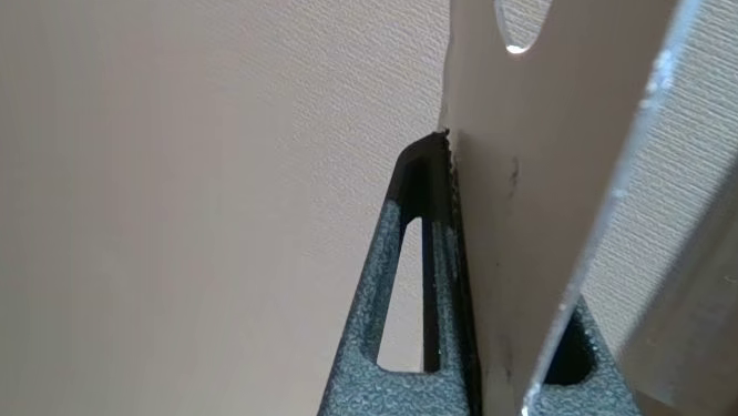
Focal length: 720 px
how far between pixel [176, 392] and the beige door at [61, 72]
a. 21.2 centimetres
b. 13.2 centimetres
a
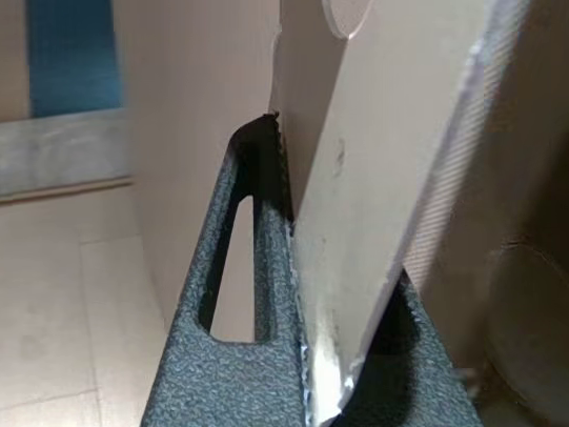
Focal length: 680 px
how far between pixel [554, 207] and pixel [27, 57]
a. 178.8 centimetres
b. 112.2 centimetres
a
